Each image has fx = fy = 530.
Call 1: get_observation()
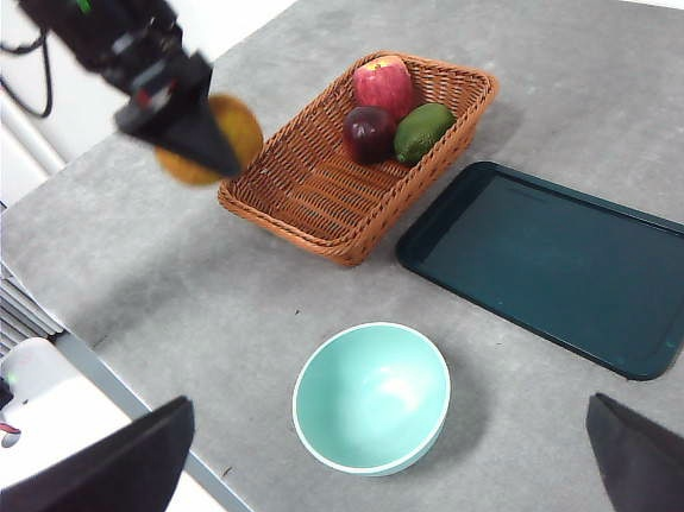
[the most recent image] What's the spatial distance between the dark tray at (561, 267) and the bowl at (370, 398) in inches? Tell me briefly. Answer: I'd say 8.2 inches.
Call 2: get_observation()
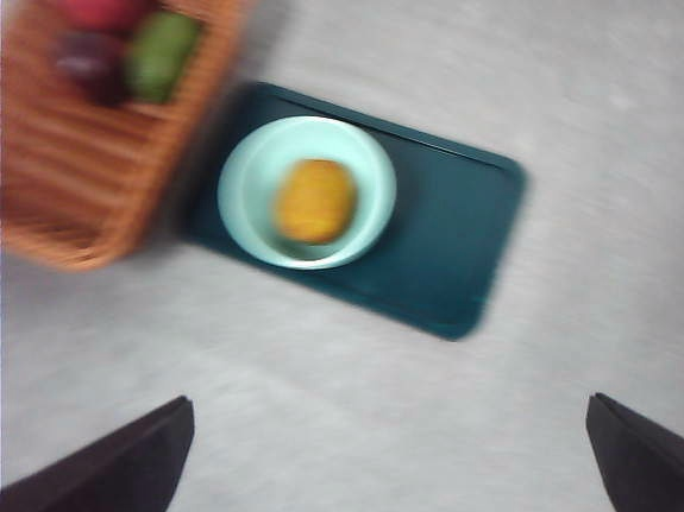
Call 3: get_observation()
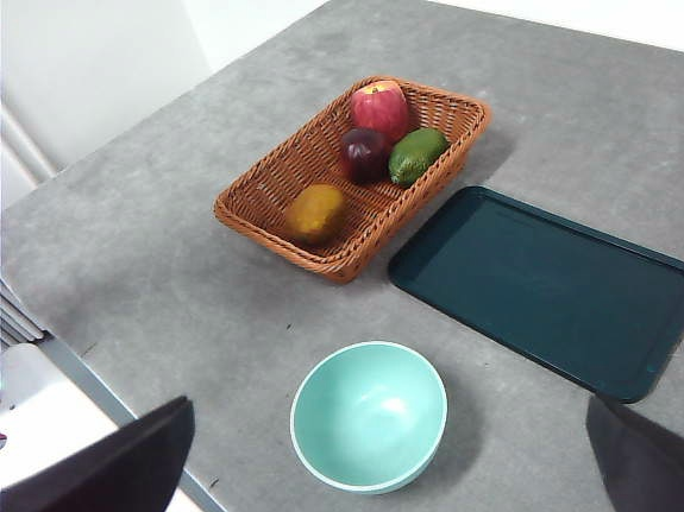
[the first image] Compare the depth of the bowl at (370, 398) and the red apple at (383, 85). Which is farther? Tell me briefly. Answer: The red apple sits farther back.
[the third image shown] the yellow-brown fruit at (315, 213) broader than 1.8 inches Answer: yes
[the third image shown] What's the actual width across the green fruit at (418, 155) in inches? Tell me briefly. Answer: 1.8 inches or so.
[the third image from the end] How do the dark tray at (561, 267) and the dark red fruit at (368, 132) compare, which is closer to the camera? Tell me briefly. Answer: I'd say the dark tray.
